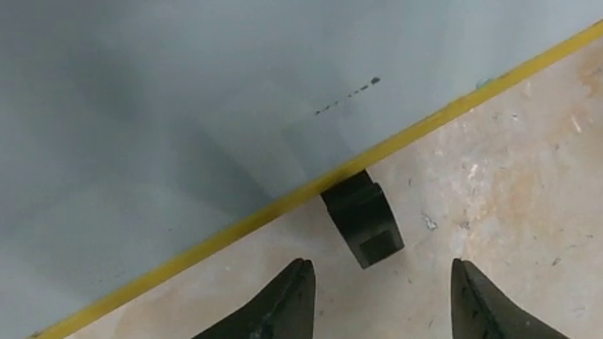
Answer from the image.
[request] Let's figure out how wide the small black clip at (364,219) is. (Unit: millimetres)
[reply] approximately 14 millimetres
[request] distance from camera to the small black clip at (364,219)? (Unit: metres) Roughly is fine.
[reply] approximately 0.13 metres
